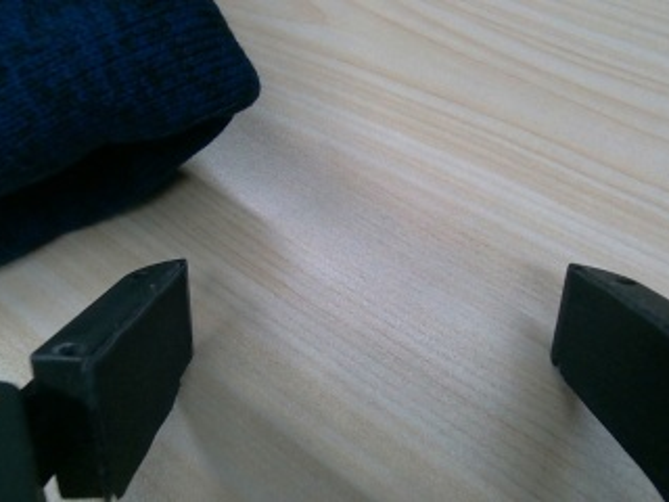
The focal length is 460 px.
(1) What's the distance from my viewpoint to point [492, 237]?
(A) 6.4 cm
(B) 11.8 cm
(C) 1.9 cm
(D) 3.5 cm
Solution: B
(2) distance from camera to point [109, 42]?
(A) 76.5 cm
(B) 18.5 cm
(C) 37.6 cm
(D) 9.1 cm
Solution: D
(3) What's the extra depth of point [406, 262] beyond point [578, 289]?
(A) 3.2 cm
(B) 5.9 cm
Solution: A
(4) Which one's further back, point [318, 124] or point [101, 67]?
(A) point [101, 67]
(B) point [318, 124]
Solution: B
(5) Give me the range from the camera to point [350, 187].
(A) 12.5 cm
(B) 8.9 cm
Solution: A
